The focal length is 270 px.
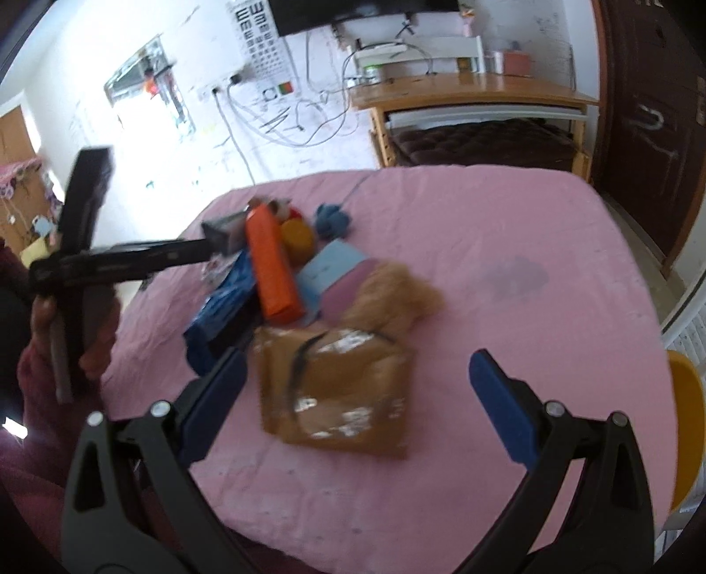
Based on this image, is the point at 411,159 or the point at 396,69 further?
the point at 396,69

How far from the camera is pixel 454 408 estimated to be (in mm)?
130

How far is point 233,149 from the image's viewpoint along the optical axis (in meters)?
1.420

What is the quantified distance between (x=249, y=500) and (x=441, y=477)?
11.1 centimetres

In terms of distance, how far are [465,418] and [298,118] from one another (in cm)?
159.8

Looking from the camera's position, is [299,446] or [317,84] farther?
[317,84]

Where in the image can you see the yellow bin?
(686, 424)

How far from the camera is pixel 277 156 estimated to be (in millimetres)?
1491

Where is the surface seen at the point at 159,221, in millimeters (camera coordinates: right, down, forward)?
(-1598, -464, 1743)

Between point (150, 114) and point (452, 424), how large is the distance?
2.098m

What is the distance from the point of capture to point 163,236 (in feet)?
6.063

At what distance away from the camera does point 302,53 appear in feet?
3.450

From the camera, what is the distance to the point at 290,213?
0.248 meters

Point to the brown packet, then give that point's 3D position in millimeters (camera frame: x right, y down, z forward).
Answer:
(336, 389), at (-11, 54, 126)

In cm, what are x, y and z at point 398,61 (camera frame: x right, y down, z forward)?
(21.2, -113.0, 106.8)

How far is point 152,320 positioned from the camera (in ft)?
0.789

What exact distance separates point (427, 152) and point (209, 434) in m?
1.086

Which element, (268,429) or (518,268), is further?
(518,268)

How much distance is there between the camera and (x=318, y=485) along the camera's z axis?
0.376 feet
